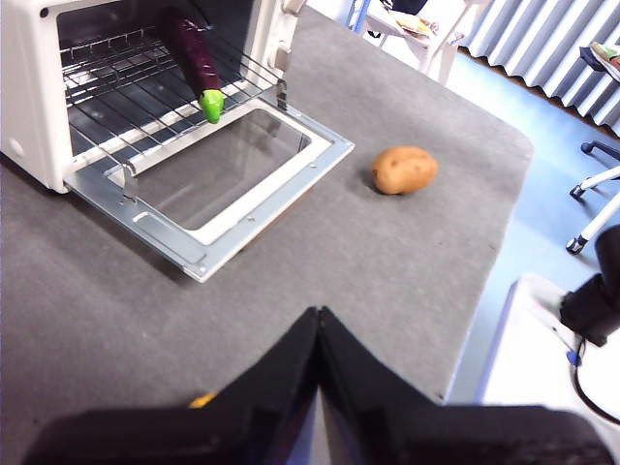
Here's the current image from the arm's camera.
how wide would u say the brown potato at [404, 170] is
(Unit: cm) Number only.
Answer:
6.2
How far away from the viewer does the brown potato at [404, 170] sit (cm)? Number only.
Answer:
55.8
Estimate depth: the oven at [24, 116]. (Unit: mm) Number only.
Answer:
349
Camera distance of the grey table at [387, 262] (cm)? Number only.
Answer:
51.0
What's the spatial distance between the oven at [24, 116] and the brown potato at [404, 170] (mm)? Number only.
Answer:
401
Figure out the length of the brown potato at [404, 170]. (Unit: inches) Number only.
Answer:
3.4
